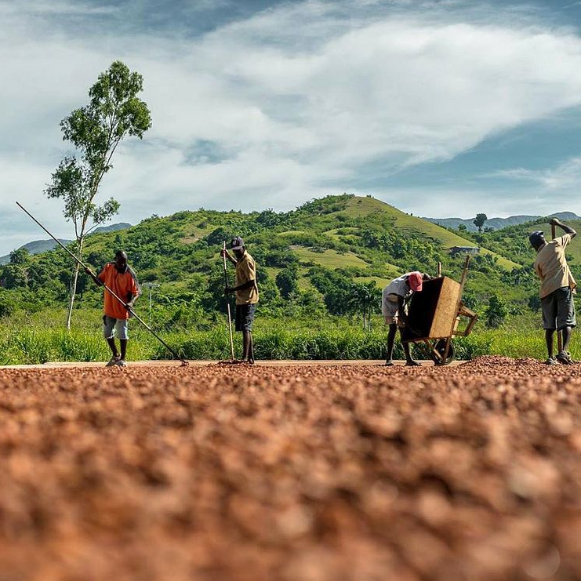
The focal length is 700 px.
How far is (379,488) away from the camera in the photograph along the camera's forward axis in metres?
1.87

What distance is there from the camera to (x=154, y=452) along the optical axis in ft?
7.19

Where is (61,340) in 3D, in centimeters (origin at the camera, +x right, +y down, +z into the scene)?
(-409, 90, 1249)

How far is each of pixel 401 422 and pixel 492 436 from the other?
351 mm

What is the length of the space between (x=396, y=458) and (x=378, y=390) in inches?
80.2

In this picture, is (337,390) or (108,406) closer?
(108,406)

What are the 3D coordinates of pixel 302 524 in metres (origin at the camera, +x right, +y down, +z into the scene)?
(0.03, 0.54, 1.62)

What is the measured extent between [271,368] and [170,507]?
6.34 metres

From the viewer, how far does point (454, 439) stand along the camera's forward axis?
2398 mm

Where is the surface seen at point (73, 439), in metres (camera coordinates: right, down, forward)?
(-0.76, 0.52, 2.46)

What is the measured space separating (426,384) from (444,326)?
14.7 ft

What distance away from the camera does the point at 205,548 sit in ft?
4.86

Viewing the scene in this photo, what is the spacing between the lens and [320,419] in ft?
9.28

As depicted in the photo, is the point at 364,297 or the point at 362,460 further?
the point at 364,297

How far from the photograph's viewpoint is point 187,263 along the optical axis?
61.4 meters

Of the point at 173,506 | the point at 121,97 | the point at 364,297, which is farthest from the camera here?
the point at 364,297

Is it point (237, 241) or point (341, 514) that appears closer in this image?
point (341, 514)

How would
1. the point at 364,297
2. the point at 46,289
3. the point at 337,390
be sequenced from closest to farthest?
the point at 337,390
the point at 364,297
the point at 46,289

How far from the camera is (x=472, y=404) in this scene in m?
3.36

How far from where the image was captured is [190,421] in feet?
9.32

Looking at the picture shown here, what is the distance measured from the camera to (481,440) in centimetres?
238

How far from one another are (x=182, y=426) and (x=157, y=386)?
1955 mm

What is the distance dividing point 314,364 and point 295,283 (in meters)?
40.9
